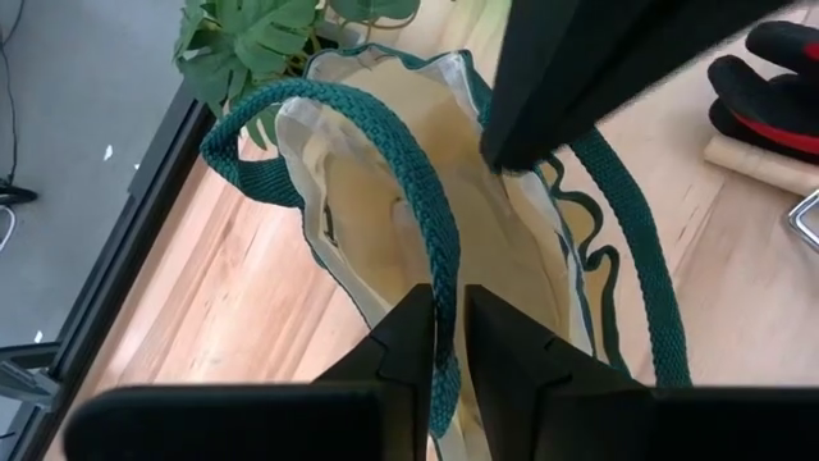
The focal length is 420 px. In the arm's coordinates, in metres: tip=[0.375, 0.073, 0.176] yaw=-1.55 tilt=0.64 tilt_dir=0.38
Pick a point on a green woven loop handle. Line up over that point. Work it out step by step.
Green woven loop handle: at (440, 284)
Spot straight below the gripper: (451, 306)
Gap right in the picture ≈ -0.001 m
Gap up in the picture ≈ 0.004 m
Picture right, in the arm's axes = (cos(yaw), sin(yaw)) = (cos(-1.55), sin(-1.55)) = (0.021, -1.000)
Picture up, in the arm's axes = (-sin(yaw), cos(yaw)) = (1.000, 0.021)
Move = gap right · picture right + gap up · picture up = -0.001 · (0.021, -1.000) + 0.004 · (1.000, 0.021) = (0.004, 0.001) m
Goal = tip + move = (0.375, 0.073) + (0.004, 0.001) = (0.379, 0.074) m
Distance to move = √(0.004² + 0.001²) = 0.004 m
Lined up to begin with (within 0.02 m)? 0.004 < 0.02, so yes
